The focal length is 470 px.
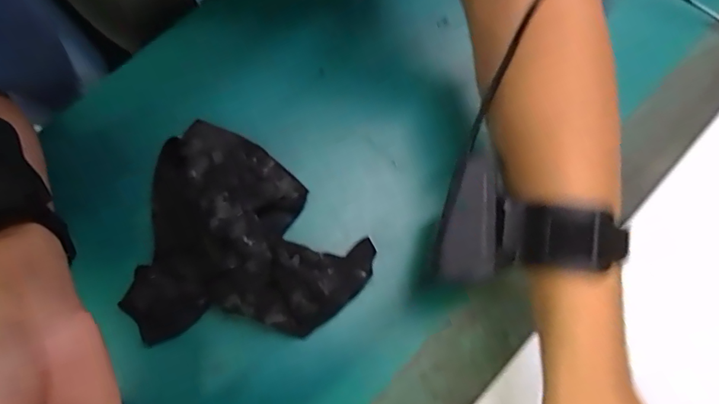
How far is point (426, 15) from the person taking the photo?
0.396 m

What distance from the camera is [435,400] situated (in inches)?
12.38

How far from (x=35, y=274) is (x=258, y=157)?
0.504ft

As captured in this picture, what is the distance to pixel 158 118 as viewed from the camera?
0.416 meters

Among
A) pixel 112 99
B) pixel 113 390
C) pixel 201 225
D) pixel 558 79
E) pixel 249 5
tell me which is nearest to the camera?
pixel 113 390

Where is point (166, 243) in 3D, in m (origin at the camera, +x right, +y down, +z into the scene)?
(-0.129, 0.028, 0.304)

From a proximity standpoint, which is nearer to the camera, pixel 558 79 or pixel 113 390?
pixel 113 390

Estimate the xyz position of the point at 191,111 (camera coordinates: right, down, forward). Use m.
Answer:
(-0.157, -0.085, 0.429)

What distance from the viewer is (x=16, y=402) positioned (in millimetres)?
169

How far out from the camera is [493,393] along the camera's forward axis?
0.332m

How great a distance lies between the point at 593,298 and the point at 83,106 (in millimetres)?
389

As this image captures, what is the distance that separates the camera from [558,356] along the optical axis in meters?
0.231

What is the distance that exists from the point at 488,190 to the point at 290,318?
151mm

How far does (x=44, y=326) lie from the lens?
19.5cm

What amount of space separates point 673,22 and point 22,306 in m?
0.494

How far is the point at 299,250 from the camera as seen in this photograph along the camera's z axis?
0.317m

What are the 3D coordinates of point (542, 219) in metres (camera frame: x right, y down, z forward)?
(0.091, 0.009, 0.241)

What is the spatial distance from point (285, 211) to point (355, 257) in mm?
60

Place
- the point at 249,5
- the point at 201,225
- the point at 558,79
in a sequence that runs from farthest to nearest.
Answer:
the point at 249,5, the point at 201,225, the point at 558,79

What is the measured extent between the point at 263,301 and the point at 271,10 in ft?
0.920

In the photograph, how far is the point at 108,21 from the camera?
316 mm

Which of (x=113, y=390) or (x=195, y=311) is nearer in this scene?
(x=113, y=390)

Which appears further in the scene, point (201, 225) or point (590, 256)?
point (201, 225)
